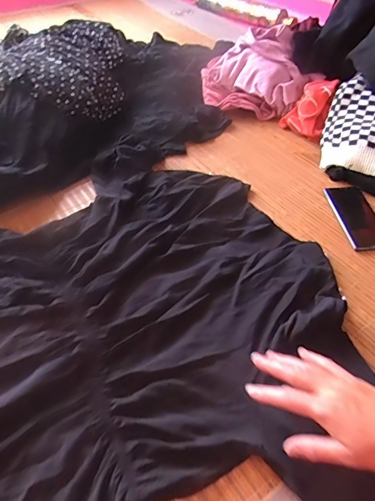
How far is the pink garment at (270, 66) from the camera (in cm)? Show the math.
Endpoints: (205, 104), (293, 32)
Real size ~ 28.4 cm
Size in the image = sqrt((293 - 205)**2 + (104 - 32)**2) = 114 px
Focal length ~ 370 px
Distance from the camera = focal length * real size / size in the image = 370 * 28.4 / 114 = 92.2 cm
